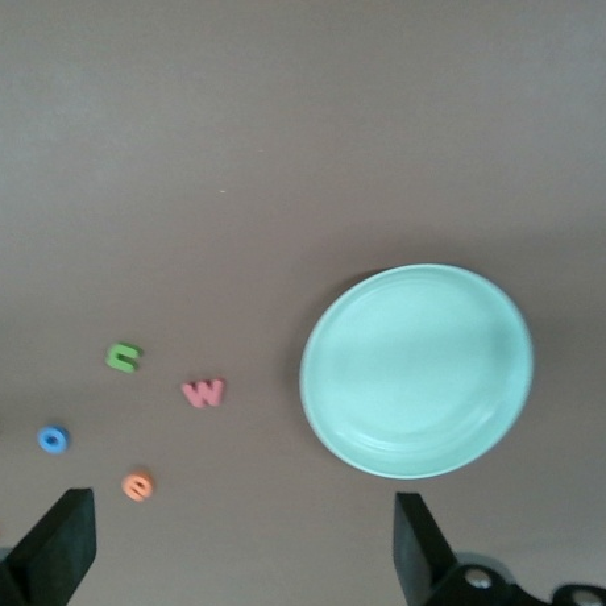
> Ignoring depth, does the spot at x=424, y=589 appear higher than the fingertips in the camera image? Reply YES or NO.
NO
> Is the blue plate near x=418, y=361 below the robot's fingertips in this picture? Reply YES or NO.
NO
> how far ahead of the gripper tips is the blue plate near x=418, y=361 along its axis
28.9 centimetres
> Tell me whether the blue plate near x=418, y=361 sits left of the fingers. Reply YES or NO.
NO
